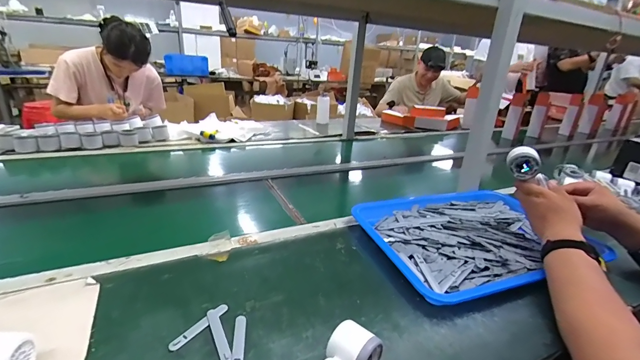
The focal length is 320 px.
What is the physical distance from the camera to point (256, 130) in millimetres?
1495

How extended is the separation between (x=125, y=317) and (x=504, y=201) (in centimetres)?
89.6

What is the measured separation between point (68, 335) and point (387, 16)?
4.472 feet

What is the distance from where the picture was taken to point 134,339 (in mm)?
435

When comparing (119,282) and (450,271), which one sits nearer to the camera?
(119,282)

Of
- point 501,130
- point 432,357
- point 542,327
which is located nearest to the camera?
point 432,357

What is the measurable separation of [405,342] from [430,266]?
0.576 feet

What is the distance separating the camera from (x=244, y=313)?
19.39 inches

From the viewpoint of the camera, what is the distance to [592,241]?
0.697 metres

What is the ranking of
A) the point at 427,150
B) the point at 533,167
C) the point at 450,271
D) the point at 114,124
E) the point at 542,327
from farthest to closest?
the point at 427,150 > the point at 114,124 > the point at 533,167 > the point at 450,271 > the point at 542,327

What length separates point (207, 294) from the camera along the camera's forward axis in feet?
1.728

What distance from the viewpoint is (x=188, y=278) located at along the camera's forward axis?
1.836 ft

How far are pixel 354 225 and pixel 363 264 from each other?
12.4 cm

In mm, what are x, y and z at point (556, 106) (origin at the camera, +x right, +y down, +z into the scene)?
(1717, -532, 2322)

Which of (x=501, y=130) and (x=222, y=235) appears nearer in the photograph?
(x=222, y=235)

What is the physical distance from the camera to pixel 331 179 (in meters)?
1.449

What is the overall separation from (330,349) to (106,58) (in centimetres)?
160.9

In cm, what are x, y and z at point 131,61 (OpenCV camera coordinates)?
(-79.4, -50.0, 134.9)

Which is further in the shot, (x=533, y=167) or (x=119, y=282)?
(x=533, y=167)

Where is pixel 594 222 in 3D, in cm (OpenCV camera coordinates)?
(57.8, 9.0, 67.5)

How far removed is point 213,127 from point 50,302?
3.285ft

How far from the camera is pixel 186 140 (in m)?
1.305

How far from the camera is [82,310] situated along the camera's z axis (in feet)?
1.536
